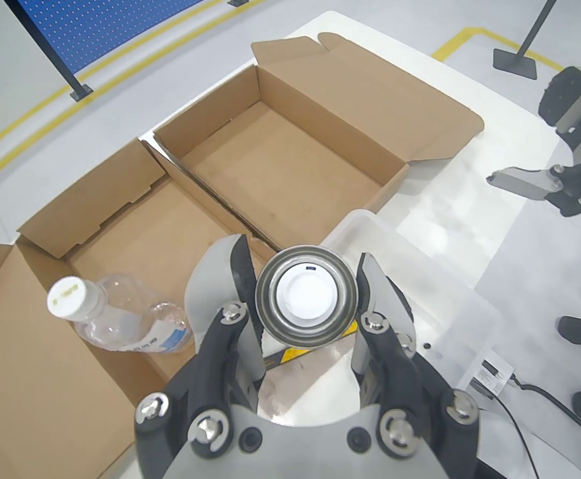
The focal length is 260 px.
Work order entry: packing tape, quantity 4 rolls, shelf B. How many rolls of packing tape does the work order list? The work order lists 4 rolls of packing tape.
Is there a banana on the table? No, there isn't.
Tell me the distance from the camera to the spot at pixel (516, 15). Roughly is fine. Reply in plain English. Looks like 189 cm.
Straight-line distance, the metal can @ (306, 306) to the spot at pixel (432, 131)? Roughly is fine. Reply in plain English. Around 45 cm, point to point.
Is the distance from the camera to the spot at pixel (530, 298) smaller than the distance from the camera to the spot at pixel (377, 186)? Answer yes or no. No
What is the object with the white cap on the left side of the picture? It is a clear plastic bottle with a label.
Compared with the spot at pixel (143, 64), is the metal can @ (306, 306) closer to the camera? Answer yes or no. Yes
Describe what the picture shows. A gripper holds a round metal object with a white centre above a white table, with open cardboard boxes, a plastic bottle and a translucent plastic bin around it.
